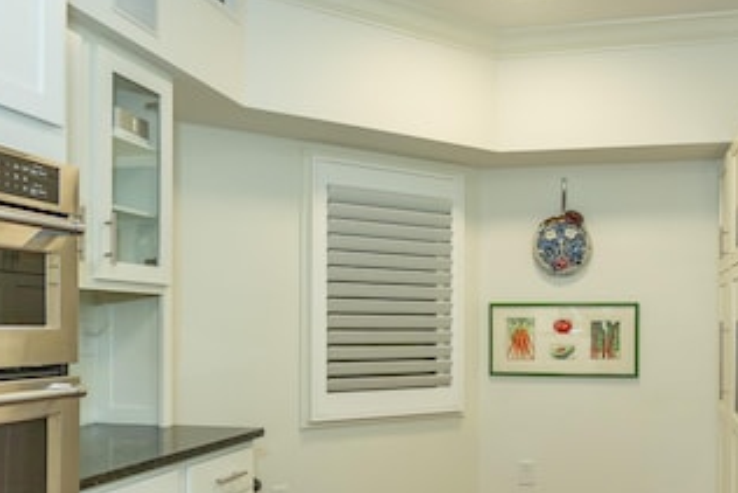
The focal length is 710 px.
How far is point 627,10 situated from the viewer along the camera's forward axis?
3301 mm

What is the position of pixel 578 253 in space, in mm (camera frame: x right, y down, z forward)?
(1137, 36, 3762)

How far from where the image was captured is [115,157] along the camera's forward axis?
258 centimetres

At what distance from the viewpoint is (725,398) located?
10.0ft

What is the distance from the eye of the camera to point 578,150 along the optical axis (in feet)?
11.7

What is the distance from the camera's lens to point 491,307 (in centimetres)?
394

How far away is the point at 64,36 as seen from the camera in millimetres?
1909

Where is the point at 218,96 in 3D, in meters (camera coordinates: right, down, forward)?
(-0.57, -0.57, 3.06)

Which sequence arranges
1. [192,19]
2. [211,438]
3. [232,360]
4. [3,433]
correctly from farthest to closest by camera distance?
[232,360] → [192,19] → [211,438] → [3,433]

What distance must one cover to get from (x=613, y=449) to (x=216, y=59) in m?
2.67

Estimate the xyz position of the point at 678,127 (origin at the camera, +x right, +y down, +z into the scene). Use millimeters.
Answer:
(1500, -578, 3351)

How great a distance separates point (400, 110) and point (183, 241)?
3.74 feet

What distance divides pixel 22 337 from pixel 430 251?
2.46 meters

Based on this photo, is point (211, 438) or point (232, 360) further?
point (232, 360)

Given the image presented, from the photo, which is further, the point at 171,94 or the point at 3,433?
the point at 171,94

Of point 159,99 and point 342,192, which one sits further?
point 342,192

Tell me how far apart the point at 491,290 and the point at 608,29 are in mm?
1463

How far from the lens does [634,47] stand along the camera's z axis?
348 centimetres

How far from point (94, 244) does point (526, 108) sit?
7.18 ft

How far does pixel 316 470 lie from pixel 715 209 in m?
2.46

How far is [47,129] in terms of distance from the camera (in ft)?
6.06

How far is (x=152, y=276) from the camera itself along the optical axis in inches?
102

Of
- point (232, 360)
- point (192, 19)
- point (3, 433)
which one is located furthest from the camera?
point (232, 360)
